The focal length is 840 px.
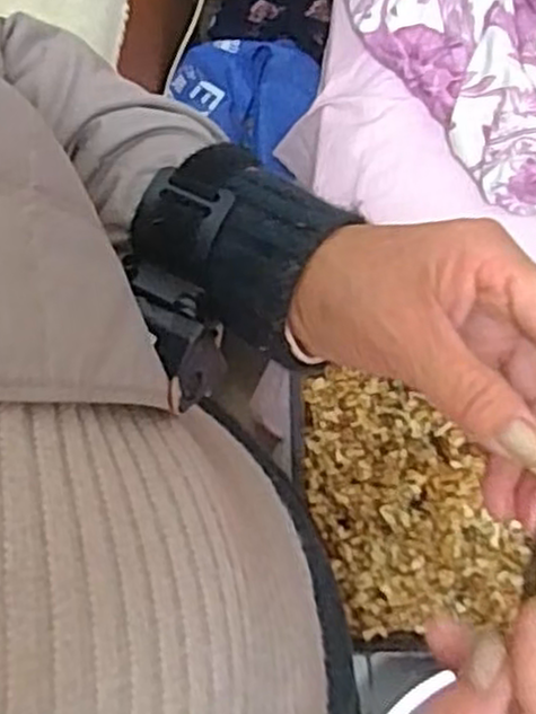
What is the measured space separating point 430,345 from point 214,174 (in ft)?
0.371

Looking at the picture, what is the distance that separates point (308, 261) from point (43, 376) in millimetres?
110

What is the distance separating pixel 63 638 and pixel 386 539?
48.9 centimetres

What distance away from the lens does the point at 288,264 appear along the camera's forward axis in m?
0.296

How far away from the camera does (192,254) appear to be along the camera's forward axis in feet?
1.056

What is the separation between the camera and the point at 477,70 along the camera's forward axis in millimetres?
692

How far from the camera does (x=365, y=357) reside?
28.6 cm

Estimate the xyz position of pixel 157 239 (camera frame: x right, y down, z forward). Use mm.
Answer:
(-43, -47, 325)

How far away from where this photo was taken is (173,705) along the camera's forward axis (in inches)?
9.74

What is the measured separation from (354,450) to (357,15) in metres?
0.401

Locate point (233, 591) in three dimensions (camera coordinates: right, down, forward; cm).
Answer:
(-1.1, 7.4, 28.7)

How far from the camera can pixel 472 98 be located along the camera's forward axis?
69.4 centimetres

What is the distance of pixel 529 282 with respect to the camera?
0.898 feet

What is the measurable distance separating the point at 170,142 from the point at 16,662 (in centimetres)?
20.2

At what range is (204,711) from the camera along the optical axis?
26.0 centimetres

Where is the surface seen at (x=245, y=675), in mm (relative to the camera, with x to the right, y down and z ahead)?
(-7, 99, 288)

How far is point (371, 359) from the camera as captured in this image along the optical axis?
284 mm
